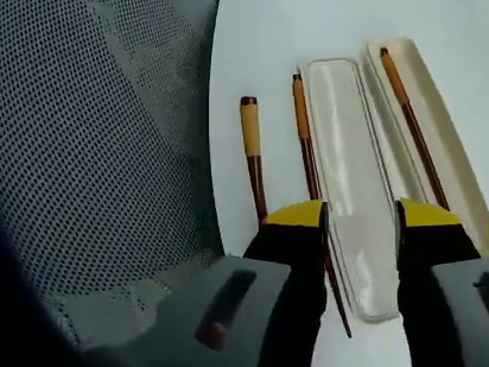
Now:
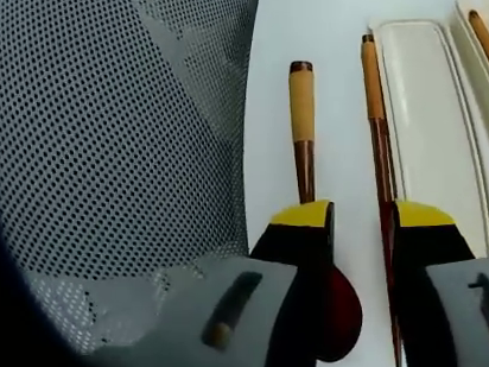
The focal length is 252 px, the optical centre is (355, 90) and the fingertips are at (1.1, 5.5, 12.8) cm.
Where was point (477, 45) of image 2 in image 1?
[382, 79]
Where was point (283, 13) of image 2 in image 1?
[232, 54]
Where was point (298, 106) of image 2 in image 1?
[248, 131]
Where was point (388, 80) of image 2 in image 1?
[312, 109]
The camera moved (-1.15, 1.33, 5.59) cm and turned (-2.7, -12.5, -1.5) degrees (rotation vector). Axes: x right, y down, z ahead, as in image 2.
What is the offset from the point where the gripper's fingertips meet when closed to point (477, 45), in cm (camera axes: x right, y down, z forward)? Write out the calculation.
In image 1: (382, 79)
Lens distortion: too large to triangulate
Depth ≈ 16.8 cm
Right of the camera ≈ 9.0 cm
Down from the camera ≈ -3.3 cm
Offset = (right, down, depth) - fingertips = (9.0, -3.3, 16.8) - (1.1, 5.5, 12.8) = (7.9, -8.8, 4.0) cm
Would closing now pinch that exact spot? no
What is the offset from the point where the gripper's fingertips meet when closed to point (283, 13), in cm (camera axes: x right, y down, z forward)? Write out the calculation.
In image 1: (232, 54)
Lens distortion: significant, but it mostly cancels in the depth
Corrected for the turn = (232, 54) rotated by (2.7, 12.5, 1.5) degrees = (295, 43)
Parallax in y = 43 - 13 = 30 px
Pixels from centre = 43 - 90 = -47 px
Depth = (focal length · move down - pixels from centre · move ahead) / parallax = (252 · 1.33 - (-47) · 5.59) / 30 = (335.16 - (-262.73)) / 30 = 597.89 / 30 = 19.9 cm
Right of the camera ≈ -6.1 cm
Down from the camera ≈ -6.5 cm
Offset = (right, down, depth) - fingertips = (-6.1, -6.5, 19.9) - (1.1, 5.5, 12.8) = (-7.2, -12.0, 7.1) cm
Would closing now pinch that exact spot? no
